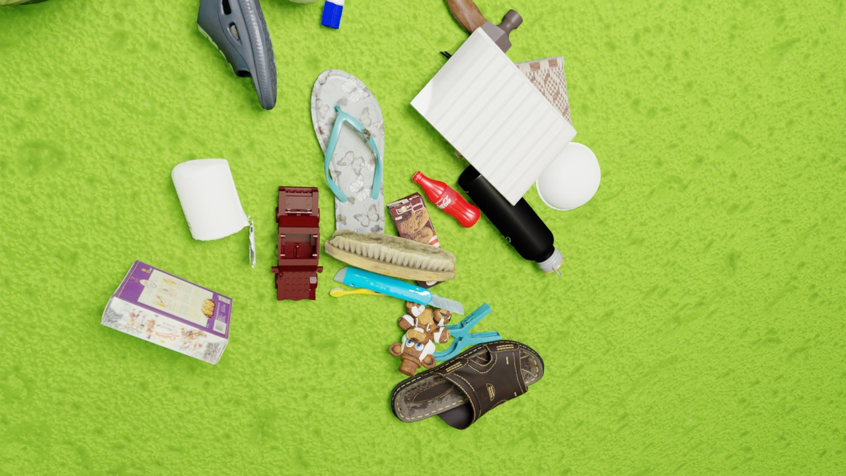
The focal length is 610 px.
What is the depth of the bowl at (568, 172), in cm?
95.1
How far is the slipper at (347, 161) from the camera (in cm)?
85.9
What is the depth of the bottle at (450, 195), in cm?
91.1
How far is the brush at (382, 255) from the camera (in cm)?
87.6
